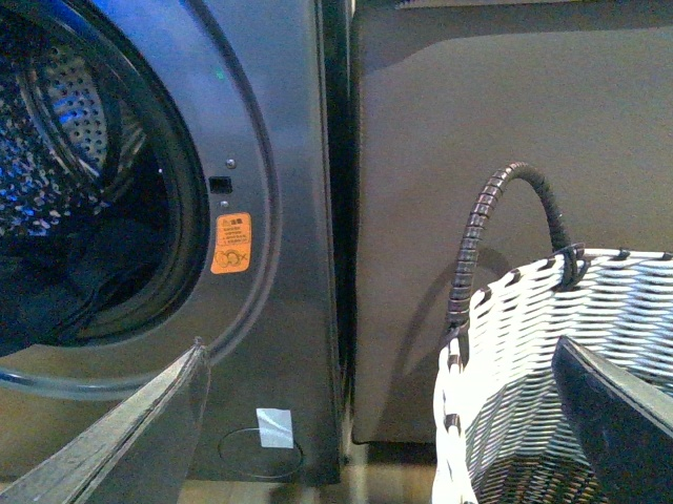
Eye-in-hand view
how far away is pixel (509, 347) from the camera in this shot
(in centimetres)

31.5 cm from the camera.

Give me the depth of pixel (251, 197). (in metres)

I'd say 0.340 m.

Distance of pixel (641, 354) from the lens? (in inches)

Depth: 13.7 in.

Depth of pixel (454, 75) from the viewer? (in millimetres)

It's about 301 mm away.

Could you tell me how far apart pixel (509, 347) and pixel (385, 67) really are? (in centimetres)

22.7 cm or so.

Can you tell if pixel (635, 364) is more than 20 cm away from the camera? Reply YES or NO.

YES

